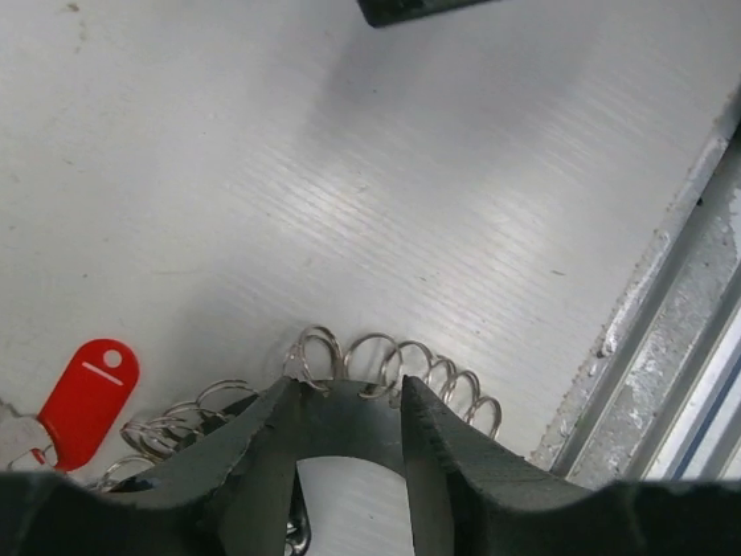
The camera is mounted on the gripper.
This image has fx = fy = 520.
What gripper opening do I need for the red key (metres)? Digits only.
0.022
I'd like the distance from the camera to the red key. Give it in metres. Digits only.
0.174
What's the span of the red key along its longest direction (metres)? Digits only.
0.043
